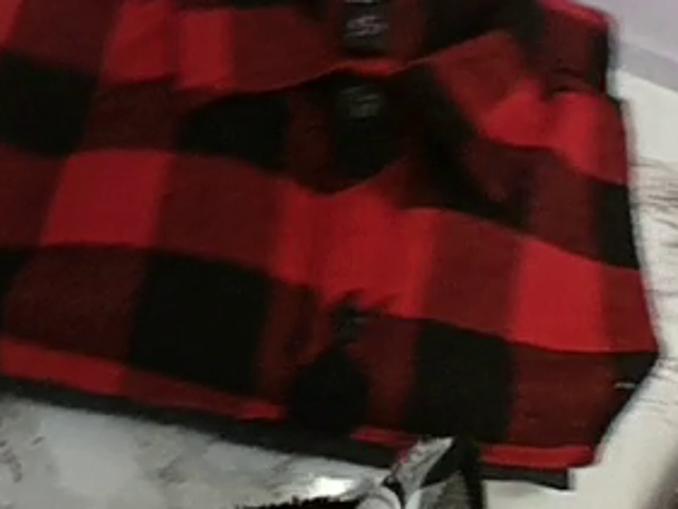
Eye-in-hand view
* **the surface at (577, 37) to the surface at (647, 302) dist:** 12.9 centimeters
* **camera range to the surface at (15, 104):** 26.8 centimeters
* **true distance the surface at (326, 59) to the surface at (437, 350):** 10.9 centimeters
* **depth to the surface at (647, 302):** 29.7 centimeters
* **farther of the surface at (437, 350) and the surface at (577, 37):** the surface at (577, 37)
* **camera range to the surface at (297, 8):** 28.8 centimeters
* **viewer distance to the surface at (408, 20):** 30.2 centimeters
